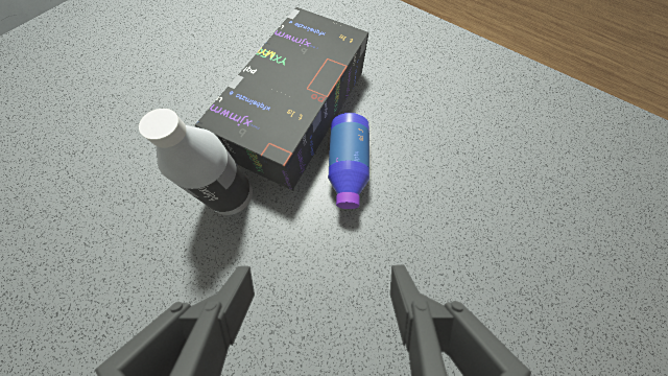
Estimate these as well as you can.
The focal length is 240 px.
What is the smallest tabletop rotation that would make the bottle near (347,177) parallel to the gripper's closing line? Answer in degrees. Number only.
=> 87
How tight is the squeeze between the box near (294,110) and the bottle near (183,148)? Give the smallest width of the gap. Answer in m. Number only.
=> 0.012
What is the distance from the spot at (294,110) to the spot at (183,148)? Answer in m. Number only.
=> 0.143
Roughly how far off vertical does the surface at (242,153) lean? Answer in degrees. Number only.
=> 1
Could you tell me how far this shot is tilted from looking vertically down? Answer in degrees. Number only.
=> 22
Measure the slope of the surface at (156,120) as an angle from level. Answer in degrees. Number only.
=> 0
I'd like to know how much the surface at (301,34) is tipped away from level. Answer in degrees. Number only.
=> 0
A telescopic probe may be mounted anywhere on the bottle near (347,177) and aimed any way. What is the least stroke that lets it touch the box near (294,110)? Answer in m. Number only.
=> 0.008
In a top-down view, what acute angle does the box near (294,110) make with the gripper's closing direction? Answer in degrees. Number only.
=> 64
